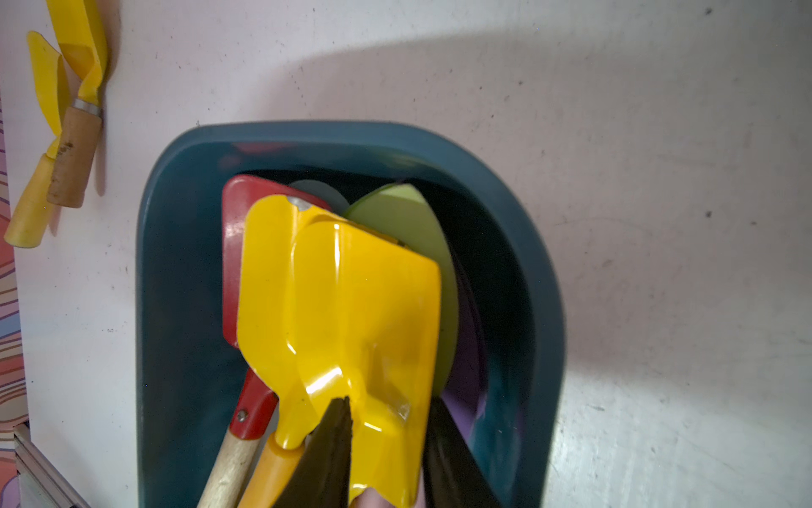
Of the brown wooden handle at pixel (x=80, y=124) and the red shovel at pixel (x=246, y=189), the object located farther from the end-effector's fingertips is the brown wooden handle.
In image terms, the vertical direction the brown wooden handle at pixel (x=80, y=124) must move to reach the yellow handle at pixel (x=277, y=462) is down.
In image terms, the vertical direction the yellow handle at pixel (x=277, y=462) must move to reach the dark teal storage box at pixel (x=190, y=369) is up.
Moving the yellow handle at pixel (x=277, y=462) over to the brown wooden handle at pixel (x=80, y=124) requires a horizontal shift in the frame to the left.
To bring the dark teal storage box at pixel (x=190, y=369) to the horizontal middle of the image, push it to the right.
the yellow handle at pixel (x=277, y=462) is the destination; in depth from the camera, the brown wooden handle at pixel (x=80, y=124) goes closer
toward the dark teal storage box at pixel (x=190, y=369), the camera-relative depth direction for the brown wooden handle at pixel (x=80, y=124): closer
